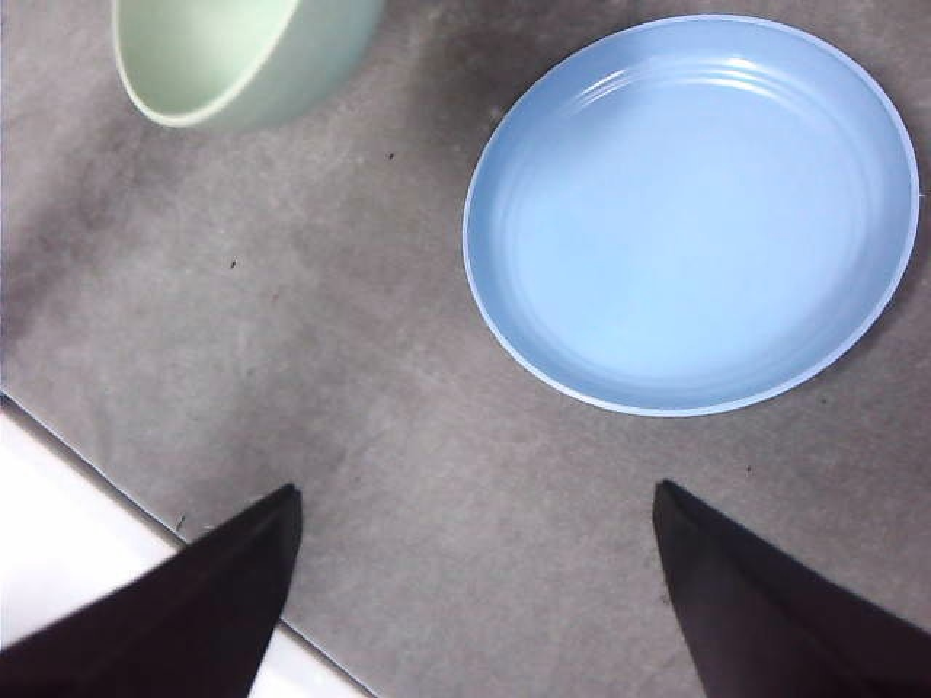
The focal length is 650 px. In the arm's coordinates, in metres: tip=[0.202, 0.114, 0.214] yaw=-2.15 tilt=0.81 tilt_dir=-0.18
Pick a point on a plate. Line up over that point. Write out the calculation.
Plate: at (691, 211)
Where the gripper would land: (641, 556)
Offset right in the picture ≈ 0.039 m
Offset up in the picture ≈ 0.162 m
Picture right, in the arm's axes = (cos(yaw), sin(yaw)) = (cos(-2.15), sin(-2.15)) = (-0.547, -0.837)
Picture up, in the arm's axes = (-sin(yaw), cos(yaw)) = (0.837, -0.547)
Move = offset right × picture right + offset up × picture up = 0.039 × (-0.547, -0.837) + 0.162 × (0.837, -0.547) = (0.114, -0.121) m
Target = tip + move = (0.202, 0.114) + (0.114, -0.121) = (0.316, -0.007) m
Distance to move = √(0.114² + (-0.121)²) = 0.166 m
Lined up already (within 0.02 m)? 0.166 ≥ 0.02, so no
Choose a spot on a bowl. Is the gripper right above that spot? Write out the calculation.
Bowl: at (234, 50)
Where the gripper would land: (641, 556)
Offset right in the picture ≈ -0.145 m
Offset up in the picture ≈ 0.216 m
Picture right, in the arm's axes = (cos(yaw), sin(yaw)) = (cos(-2.15), sin(-2.15)) = (-0.547, -0.837)
Picture up, in the arm's axes = (-sin(yaw), cos(yaw)) = (0.837, -0.547)
Move = offset right × picture right + offset up × picture up = -0.145 × (-0.547, -0.837) + 0.216 × (0.837, -0.547) = (0.260, 0.003) m
Target = tip + move = (0.202, 0.114) + (0.260, 0.003) = (0.462, 0.117) m
Distance to move = √(0.260² + 0.003²) = 0.260 m
Lined up (within 0.02 m)? 0.260 ≥ 0.02, so no
